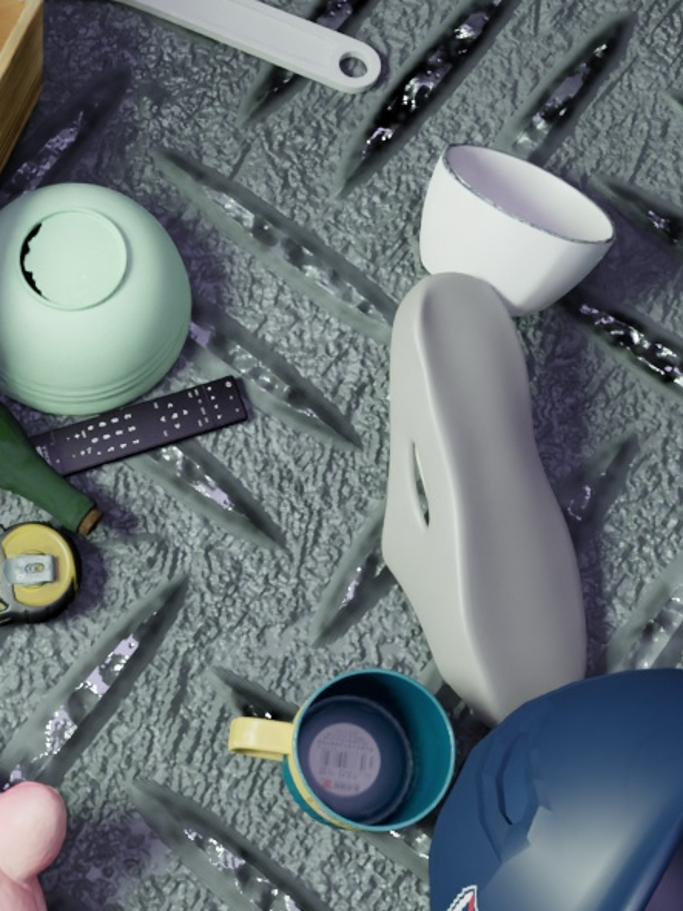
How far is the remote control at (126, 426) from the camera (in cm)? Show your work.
Edge pixels: (42, 457), (246, 396)
Actual span parallel to the image plane ≈ 13.2 cm
Span in the image = sqrt((246 - 42)^2 + (457 - 396)^2) = 213 px
Focal length ≈ 1410 px
Distance from the camera = focal length * actual span / span in the image = 1410 * 13.2 / 213 = 87.4 cm
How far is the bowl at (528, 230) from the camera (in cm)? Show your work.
Edge pixels: (428, 181), (598, 263)
Actual span parallel to the image plane ≈ 11.5 cm
Span in the image = sqrt((598 - 428)^2 + (263 - 181)^2) = 189 px
Distance from the camera = focal length * actual span / span in the image = 1410 * 11.5 / 189 = 85.8 cm
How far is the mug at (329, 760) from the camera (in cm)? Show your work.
Edge pixels: (227, 747), (455, 747)
Actual span parallel to the image plane ≈ 12.5 cm
Span in the image = 455 - 227 = 228 px
Distance from the camera = focal length * actual span / span in the image = 1410 * 12.5 / 228 = 77.3 cm
